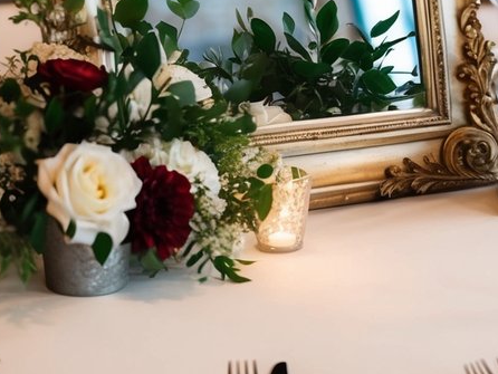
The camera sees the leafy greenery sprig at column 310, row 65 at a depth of 1.70 m.
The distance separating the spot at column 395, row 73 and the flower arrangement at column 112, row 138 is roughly 0.29 m.
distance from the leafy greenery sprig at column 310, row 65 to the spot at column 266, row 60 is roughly 0.04 m
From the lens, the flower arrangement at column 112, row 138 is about 1.52 m away.
